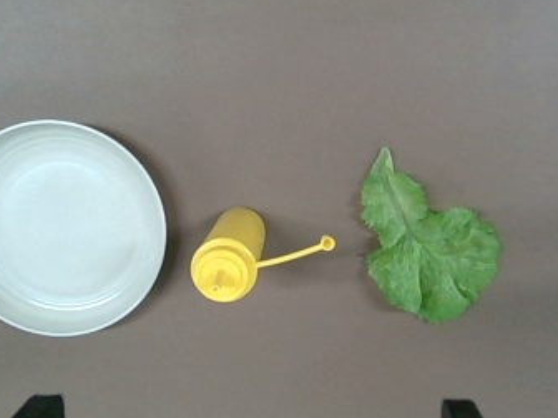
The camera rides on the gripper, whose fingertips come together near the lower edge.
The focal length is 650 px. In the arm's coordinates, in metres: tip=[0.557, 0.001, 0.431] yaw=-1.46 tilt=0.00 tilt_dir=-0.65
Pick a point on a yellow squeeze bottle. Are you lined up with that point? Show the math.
Yellow squeeze bottle: at (225, 262)
Where the gripper would land: (283, 193)
Error right in the image: about -0.039 m
Error up in the image: about -0.029 m
Image right, in the arm's axes = (cos(yaw), sin(yaw)) = (cos(-1.46), sin(-1.46)) = (0.111, -0.994)
Image up, in the arm's axes = (-sin(yaw), cos(yaw)) = (0.994, 0.111)
Move = error right * image right + error up * image up = -0.039 * (0.111, -0.994) + (-0.029) * (0.994, 0.111) = (-0.033, 0.036) m
New position = tip + move = (0.557, 0.001) + (-0.033, 0.036) = (0.524, 0.037) m
Distance to move = sqrt((-0.033)^2 + 0.036^2) = 0.049 m
Lined up (within 0.02 m)? 0.049 >= 0.02, so no
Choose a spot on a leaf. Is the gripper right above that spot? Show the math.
Leaf: at (432, 266)
Where the gripper would land: (283, 193)
Error right in the image: about 0.135 m
Error up in the image: about -0.068 m
Image right, in the arm's axes = (cos(yaw), sin(yaw)) = (cos(-1.46), sin(-1.46)) = (0.111, -0.994)
Image up, in the arm's axes = (-sin(yaw), cos(yaw)) = (0.994, 0.111)
Move = error right * image right + error up * image up = 0.135 * (0.111, -0.994) + (-0.068) * (0.994, 0.111) = (-0.053, -0.142) m
New position = tip + move = (0.557, 0.001) + (-0.053, -0.142) = (0.504, -0.141) m
Distance to move = sqrt((-0.053)^2 + (-0.142)^2) = 0.152 m
Lined up (within 0.02 m)? 0.152 >= 0.02, so no
